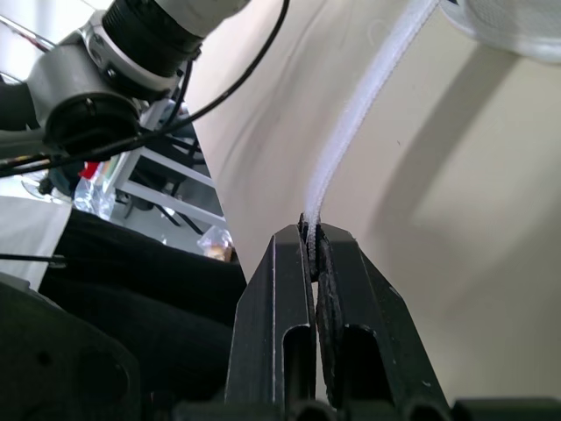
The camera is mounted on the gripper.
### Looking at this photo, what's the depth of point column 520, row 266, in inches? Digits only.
3.5

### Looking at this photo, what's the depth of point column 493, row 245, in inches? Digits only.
3.7

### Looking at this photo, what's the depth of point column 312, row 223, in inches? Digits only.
3.4

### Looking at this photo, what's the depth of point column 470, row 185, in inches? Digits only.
4.2

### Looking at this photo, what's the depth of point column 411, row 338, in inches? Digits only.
2.5

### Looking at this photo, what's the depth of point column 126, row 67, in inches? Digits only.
8.7

